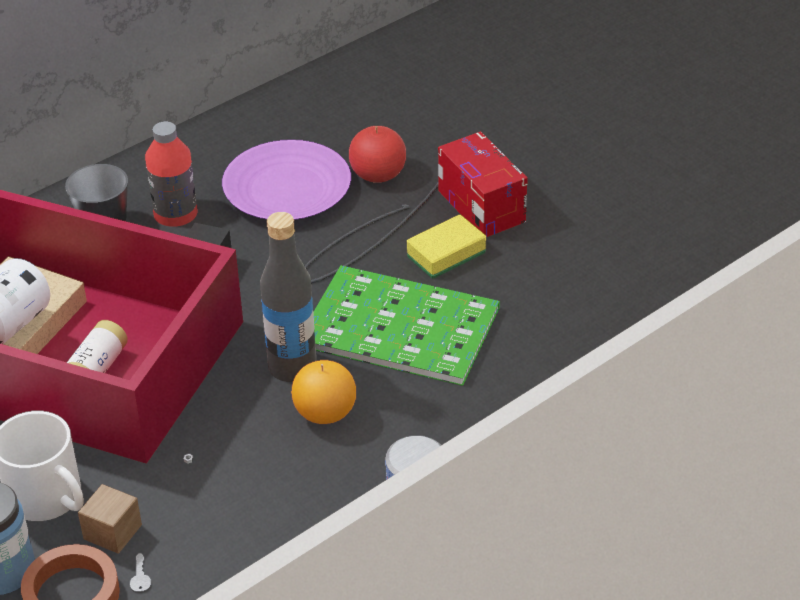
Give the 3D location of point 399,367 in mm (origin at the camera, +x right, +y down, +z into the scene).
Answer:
(-1, 83, 2181)

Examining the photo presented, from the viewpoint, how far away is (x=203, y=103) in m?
2.734

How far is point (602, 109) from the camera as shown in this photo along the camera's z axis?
2.574 metres

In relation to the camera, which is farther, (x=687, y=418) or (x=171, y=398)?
(x=171, y=398)

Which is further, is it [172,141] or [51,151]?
[51,151]

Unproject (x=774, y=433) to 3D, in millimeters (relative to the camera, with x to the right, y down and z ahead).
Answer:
(450, 160, 2142)

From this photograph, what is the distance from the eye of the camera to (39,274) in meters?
2.177

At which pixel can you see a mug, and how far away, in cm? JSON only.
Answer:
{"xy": [44, 480], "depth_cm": 197.4}

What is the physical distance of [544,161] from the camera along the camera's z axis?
8.157 feet

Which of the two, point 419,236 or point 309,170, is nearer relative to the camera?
point 419,236

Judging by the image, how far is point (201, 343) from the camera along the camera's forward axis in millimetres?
2144

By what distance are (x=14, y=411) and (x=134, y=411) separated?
0.180 m

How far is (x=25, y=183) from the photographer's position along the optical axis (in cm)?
258.4

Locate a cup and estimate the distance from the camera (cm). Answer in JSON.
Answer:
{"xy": [99, 190], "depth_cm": 239.3}

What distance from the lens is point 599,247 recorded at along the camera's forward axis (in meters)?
2.347

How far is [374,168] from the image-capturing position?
2.414 m

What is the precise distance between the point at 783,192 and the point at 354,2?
0.793m

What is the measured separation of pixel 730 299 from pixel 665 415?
14.6cm

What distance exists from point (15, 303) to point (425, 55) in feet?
2.732
